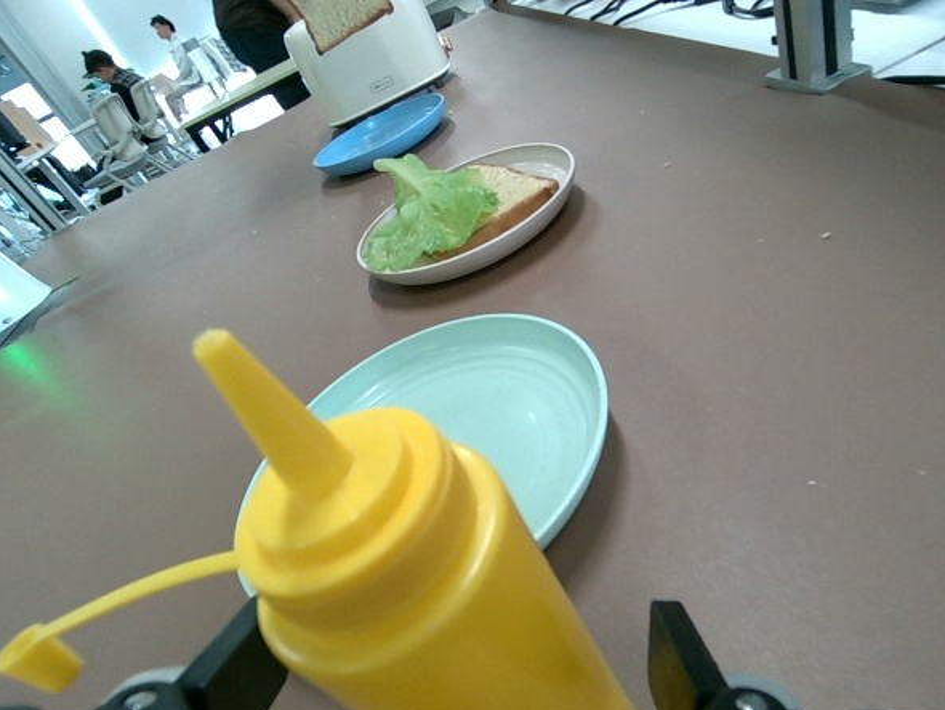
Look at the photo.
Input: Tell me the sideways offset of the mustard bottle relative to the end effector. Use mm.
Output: 4 left
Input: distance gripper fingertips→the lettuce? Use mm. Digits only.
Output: 379
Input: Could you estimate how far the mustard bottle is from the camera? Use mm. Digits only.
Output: 88
